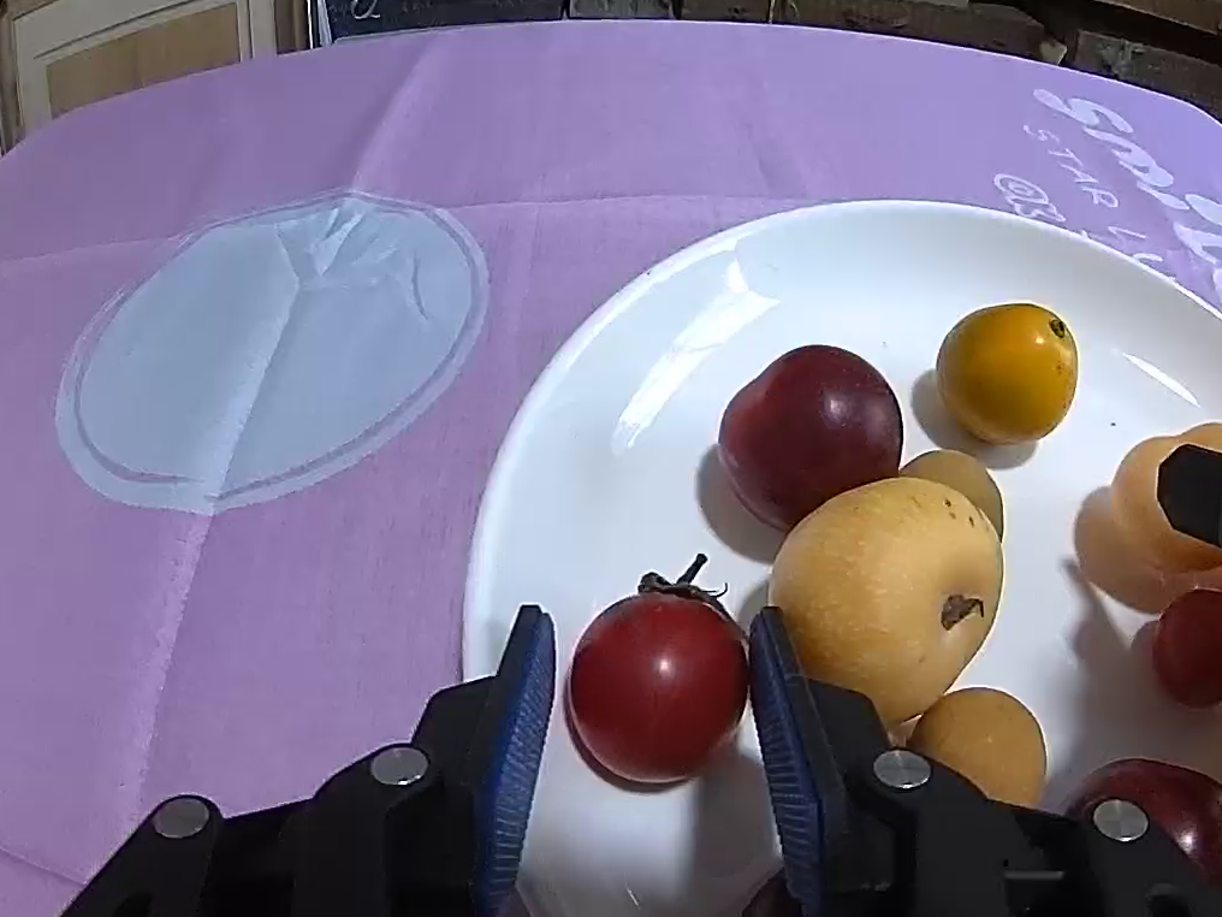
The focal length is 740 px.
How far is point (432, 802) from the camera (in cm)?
7.4
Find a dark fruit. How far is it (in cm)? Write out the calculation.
Location: (813, 431)
Opposite edges: (726, 471), (890, 388)
Span in pixels = √((890 − 726)² + (471 − 388)²) = 184 px
Actual span ≈ 3.9 cm
Depth = focal length × actual span ÷ span in pixels = 740 × 3.9 ÷ 184 = 15.7 cm
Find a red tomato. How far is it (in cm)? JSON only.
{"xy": [1200, 649], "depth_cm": 12.8}
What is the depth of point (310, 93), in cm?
35.4
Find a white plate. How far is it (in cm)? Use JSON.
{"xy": [605, 485], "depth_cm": 15.8}
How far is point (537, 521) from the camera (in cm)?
14.1
